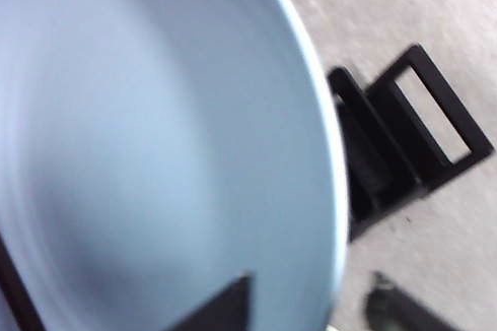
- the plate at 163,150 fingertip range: 8.0 cm.
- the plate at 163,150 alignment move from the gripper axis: Left by 5.5 cm, up by 2.7 cm.
